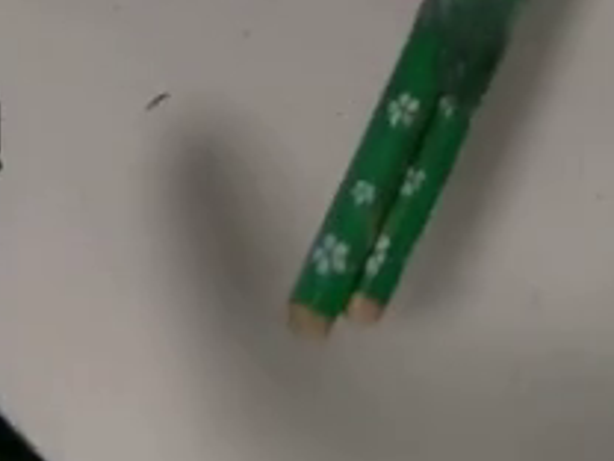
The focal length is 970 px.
Input: How far does the camera sit from point x=110, y=243? Roughly is fine.
Output: approx. 175 mm
Input: how far is point x=588, y=285 from point x=149, y=453 in real life
Roughly is fine.
Output: approx. 83 mm
Input: Say the depth of point x=515, y=338. Roughly is fine.
Output: approx. 171 mm
